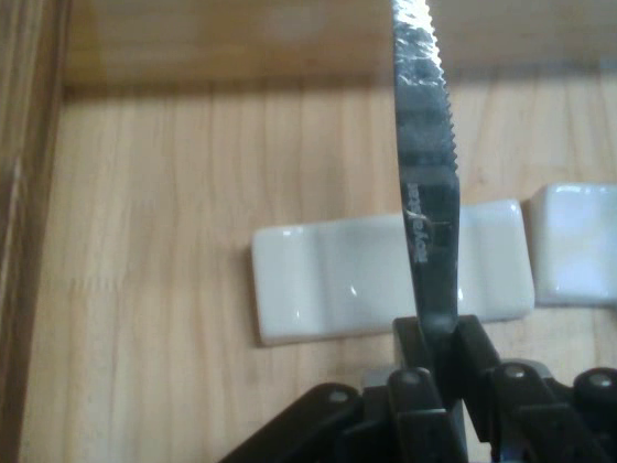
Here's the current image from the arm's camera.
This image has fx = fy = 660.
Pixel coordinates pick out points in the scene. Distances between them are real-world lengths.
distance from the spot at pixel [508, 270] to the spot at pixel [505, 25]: 10 cm
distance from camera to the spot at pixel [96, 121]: 31 cm
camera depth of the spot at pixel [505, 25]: 28 cm
